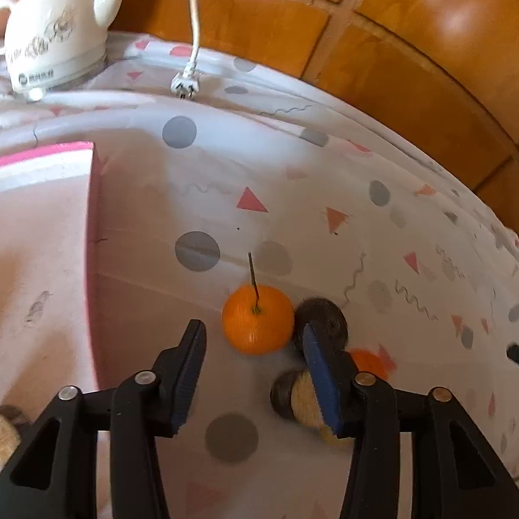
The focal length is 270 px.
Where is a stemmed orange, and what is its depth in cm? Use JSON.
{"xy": [258, 323], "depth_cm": 13.4}
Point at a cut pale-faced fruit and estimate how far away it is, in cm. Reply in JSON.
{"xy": [295, 397], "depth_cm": 12.8}
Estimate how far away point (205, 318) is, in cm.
15.8
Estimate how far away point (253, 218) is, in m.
0.206
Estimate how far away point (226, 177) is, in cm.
21.7
